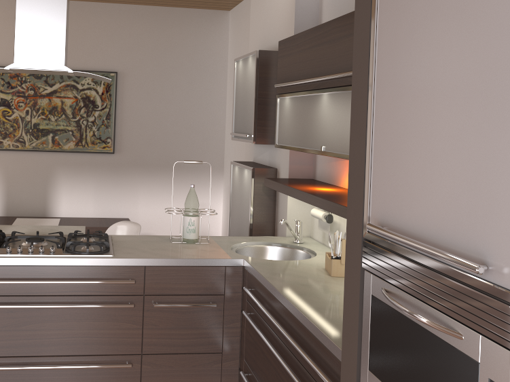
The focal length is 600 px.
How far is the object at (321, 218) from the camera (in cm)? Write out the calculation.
Edge pixels: (315, 207), (328, 224)
Real span ≈ 12.0 cm
Span in pixels = sqrt((328 - 315)^2 + (224 - 207)^2) = 21 px
Depth = focal length * real span / span in pixels = 600 * 12.0 / 21 = 342.9 cm
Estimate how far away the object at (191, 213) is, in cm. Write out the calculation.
Edge pixels: (192, 184), (190, 243)
Real span ≈ 32.6 cm
Span in pixels = sqrt((192 - 190)^2 + (243 - 184)^2) = 59 px
Depth = focal length * real span / span in pixels = 600 * 32.6 / 59 = 331.5 cm
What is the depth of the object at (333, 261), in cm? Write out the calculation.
Edge pixels: (334, 234), (333, 276)
Real span ≈ 19.4 cm
Span in pixels = sqrt((334 - 333)^2 + (276 - 234)^2) = 42 px
Depth = focal length * real span / span in pixels = 600 * 19.4 / 42 = 277.1 cm
